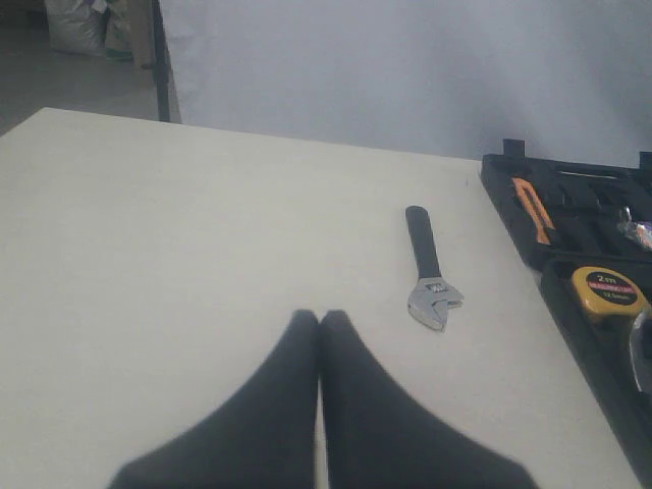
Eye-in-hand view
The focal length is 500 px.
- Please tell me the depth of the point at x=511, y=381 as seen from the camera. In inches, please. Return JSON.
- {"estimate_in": 13.8}
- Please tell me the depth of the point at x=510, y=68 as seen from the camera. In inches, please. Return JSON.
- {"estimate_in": 23.1}
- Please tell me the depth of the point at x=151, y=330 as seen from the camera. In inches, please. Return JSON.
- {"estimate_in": 16.0}
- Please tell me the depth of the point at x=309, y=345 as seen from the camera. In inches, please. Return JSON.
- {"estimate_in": 3.9}
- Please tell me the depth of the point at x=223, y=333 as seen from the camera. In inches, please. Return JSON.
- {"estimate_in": 15.5}
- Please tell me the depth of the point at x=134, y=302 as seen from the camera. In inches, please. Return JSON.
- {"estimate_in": 16.7}
